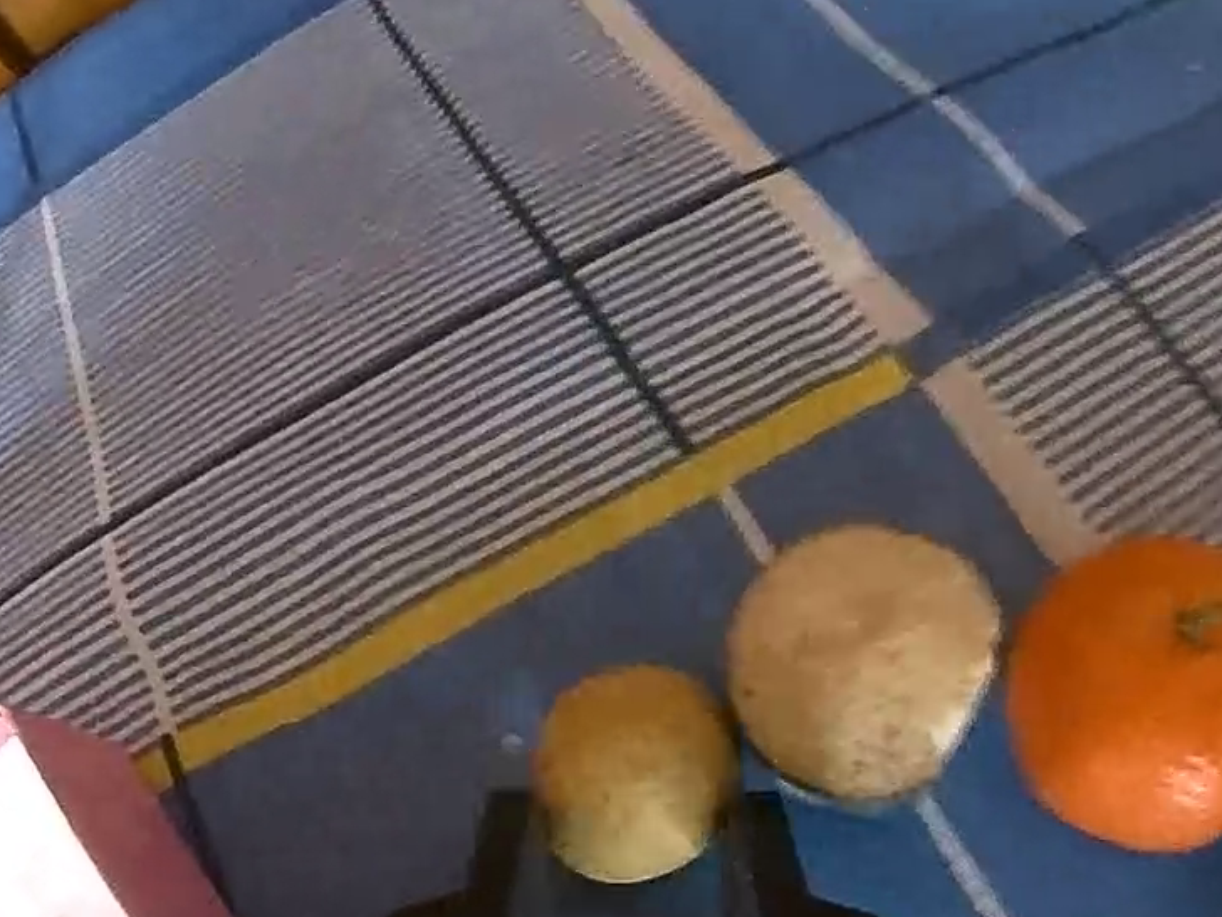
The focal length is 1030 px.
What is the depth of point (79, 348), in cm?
18.9
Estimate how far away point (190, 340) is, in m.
0.18
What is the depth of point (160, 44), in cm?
21.9
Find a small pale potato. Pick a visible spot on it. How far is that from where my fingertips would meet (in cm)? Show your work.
Where the fingertips would meet: at (624, 814), depth ~ 13.1 cm
Small pale potato: at (640, 754), depth ~ 12.0 cm
Forward = object depth - fingertip depth = 12.0 - 13.1 = -1.1 cm
Right of the fingertips ~ 0.2 cm
Down from the fingertips ~ -1.0 cm
Total distance = sqrt(forward**2 + right**2 + down**2) = sqrt((-1.1)**2 + 0.2**2 + (-1.0)**2) = 1.5 cm
